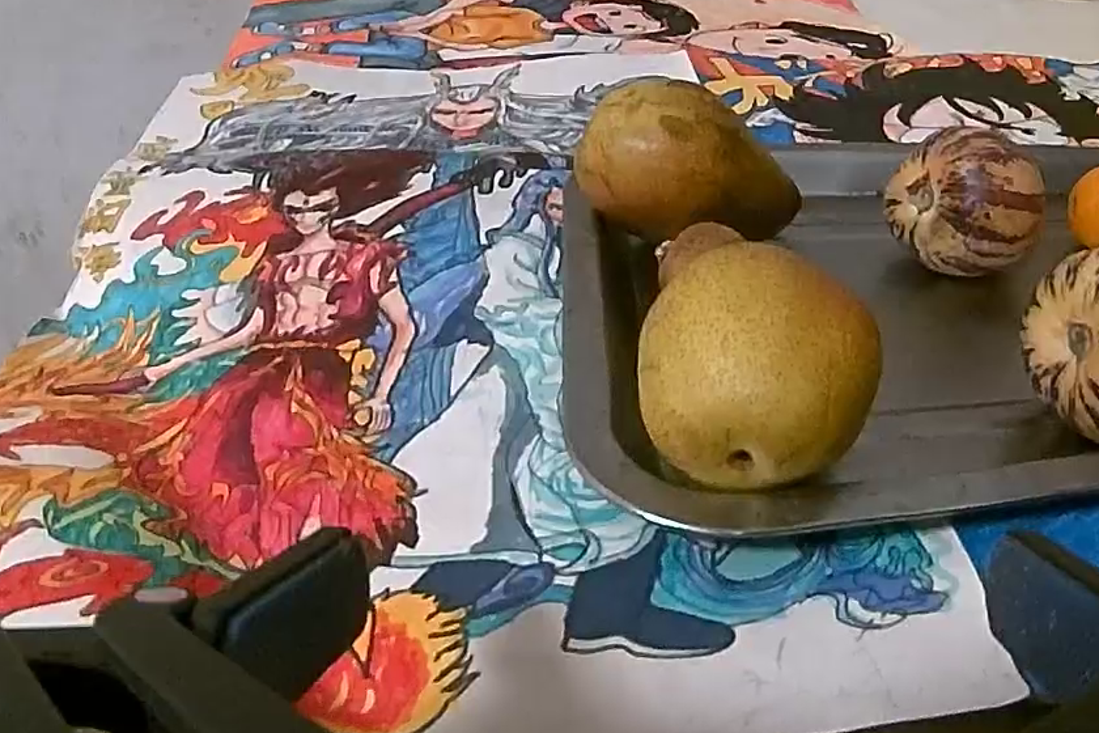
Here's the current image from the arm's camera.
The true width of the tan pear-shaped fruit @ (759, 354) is 5 centimetres.
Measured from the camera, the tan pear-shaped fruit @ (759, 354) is 20 centimetres away.
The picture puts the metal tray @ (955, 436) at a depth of 24 centimetres.
